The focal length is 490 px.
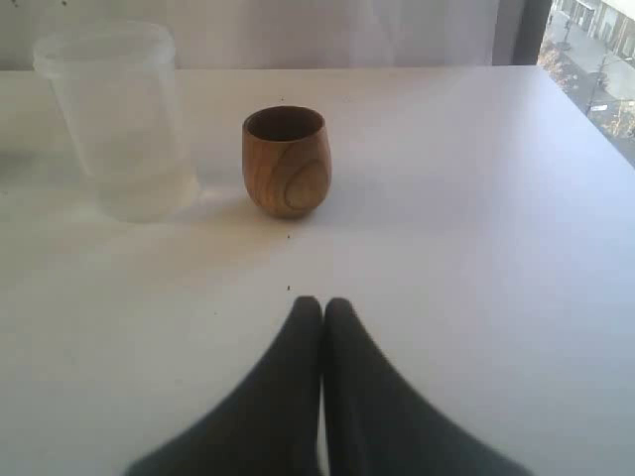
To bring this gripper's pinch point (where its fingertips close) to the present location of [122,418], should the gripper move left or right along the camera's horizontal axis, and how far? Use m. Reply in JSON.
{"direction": "left", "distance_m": 0.120}

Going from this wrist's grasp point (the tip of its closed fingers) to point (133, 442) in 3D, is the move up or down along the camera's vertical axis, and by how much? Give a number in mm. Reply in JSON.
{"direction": "down", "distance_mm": 98}

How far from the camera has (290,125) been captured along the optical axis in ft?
1.50

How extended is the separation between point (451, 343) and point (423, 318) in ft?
0.09

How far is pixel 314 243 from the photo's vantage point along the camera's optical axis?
16.98 inches

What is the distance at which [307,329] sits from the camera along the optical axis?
10.3 cm

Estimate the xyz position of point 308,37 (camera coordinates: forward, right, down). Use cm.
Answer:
(76.3, -1.3, -27.9)

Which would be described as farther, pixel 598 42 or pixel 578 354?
pixel 598 42

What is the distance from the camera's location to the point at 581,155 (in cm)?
54.8

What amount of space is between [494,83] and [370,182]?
1.096ft

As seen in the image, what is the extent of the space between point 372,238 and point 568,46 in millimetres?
1415

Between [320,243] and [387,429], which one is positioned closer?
[387,429]

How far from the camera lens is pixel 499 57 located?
80.2 centimetres

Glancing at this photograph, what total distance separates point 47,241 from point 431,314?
33.9 cm

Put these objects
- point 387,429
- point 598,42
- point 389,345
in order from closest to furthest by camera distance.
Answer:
point 387,429 < point 389,345 < point 598,42

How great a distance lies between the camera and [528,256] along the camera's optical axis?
1.352ft

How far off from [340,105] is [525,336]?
418mm

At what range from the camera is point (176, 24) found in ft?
2.47

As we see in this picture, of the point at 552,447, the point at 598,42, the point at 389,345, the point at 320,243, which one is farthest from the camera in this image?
the point at 598,42

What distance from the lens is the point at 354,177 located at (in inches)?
20.50

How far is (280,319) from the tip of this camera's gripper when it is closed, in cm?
24.7

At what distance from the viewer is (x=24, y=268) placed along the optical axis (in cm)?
41.4

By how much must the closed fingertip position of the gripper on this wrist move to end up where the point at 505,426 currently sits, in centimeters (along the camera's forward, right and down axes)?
(17.1, 11.0, 9.0)

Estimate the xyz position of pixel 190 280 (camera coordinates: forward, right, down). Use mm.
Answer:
(397, -103, 52)

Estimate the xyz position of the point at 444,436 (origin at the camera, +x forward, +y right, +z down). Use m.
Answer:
(0.065, 0.017, 0.029)

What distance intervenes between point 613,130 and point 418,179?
1.18 m

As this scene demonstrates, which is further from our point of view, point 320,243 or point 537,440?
point 320,243
